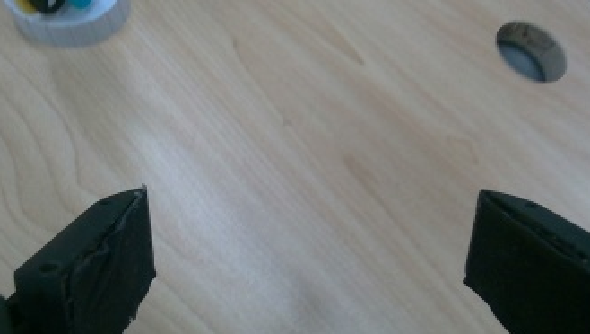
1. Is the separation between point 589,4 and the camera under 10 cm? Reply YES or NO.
NO
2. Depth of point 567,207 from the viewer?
22.3 cm
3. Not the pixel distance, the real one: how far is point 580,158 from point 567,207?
3.6 cm
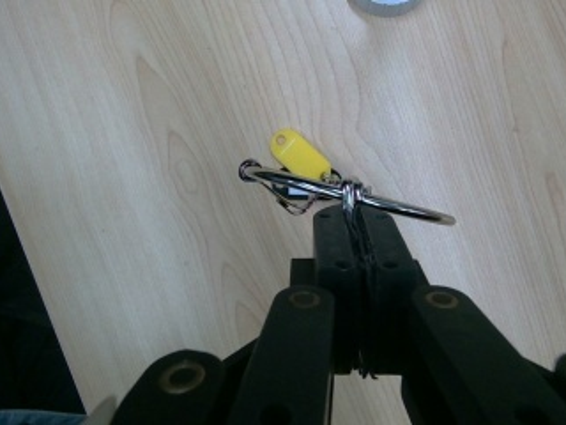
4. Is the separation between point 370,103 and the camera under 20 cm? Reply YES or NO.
NO
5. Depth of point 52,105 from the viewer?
27.6 cm
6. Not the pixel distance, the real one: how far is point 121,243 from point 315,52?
18.4 cm
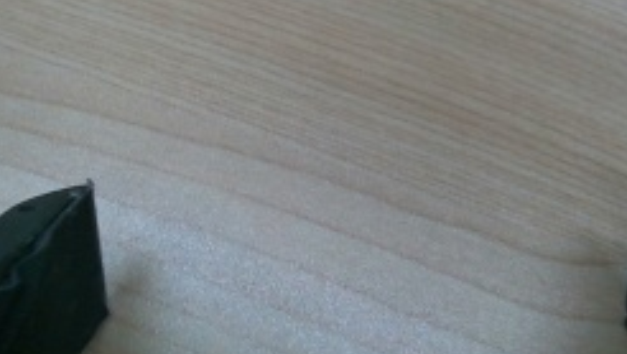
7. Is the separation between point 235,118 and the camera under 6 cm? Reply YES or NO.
NO
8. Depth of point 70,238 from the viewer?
7.5 cm
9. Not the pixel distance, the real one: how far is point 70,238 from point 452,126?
7.7 cm
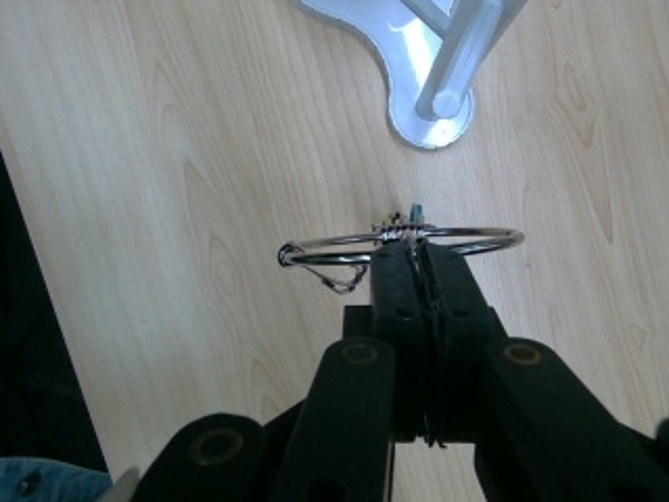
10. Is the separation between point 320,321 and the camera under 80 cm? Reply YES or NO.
YES
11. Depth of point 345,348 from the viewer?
7.3 cm
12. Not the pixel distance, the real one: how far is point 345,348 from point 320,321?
26.5 cm
